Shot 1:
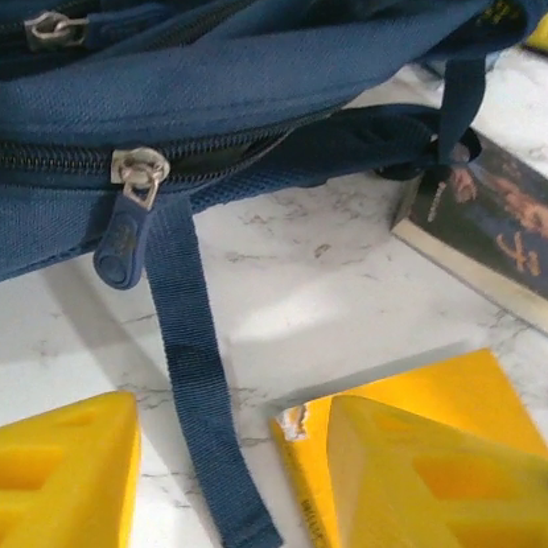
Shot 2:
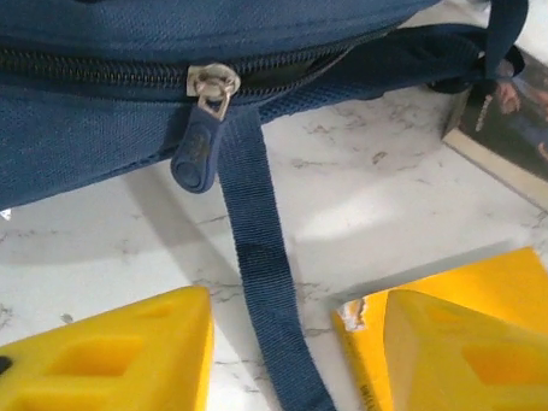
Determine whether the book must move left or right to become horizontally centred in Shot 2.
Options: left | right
left
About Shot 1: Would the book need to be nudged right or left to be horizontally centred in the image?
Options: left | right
left
